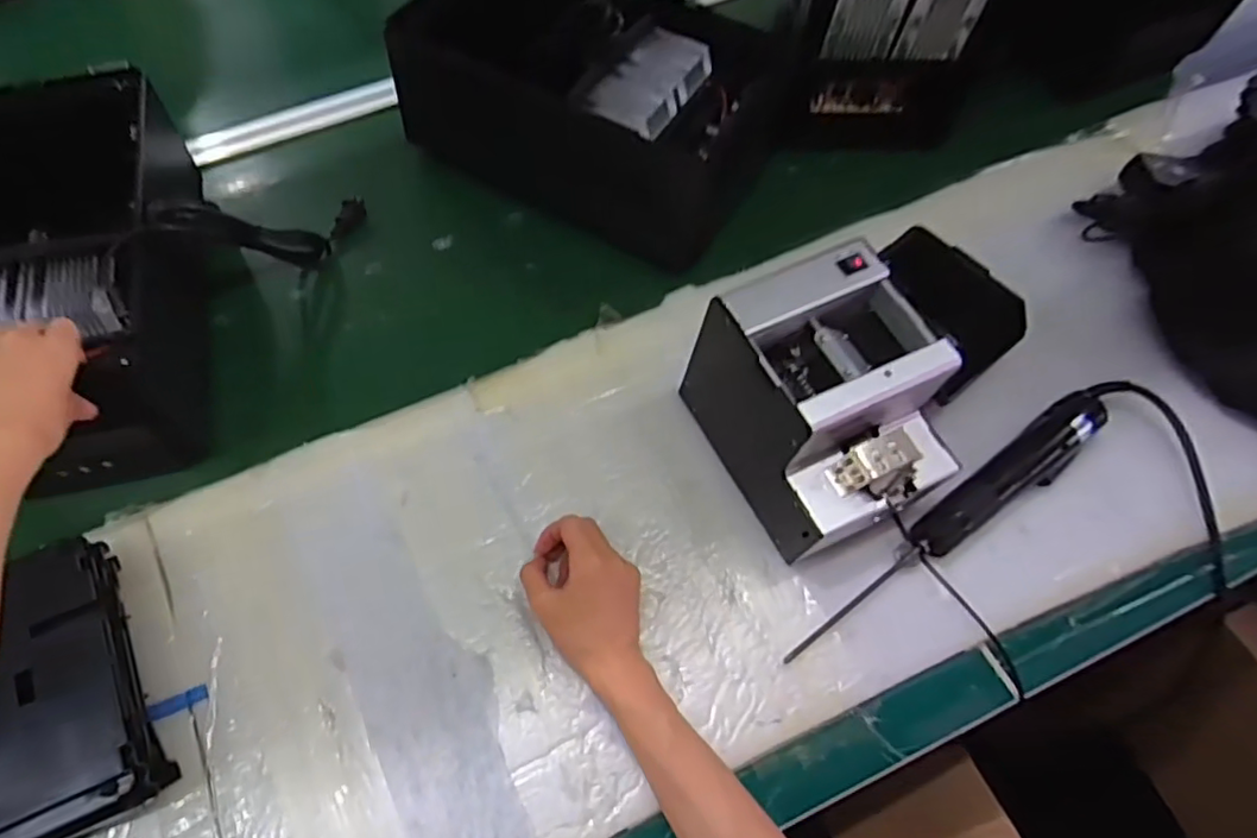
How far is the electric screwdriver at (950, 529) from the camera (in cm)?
54.3
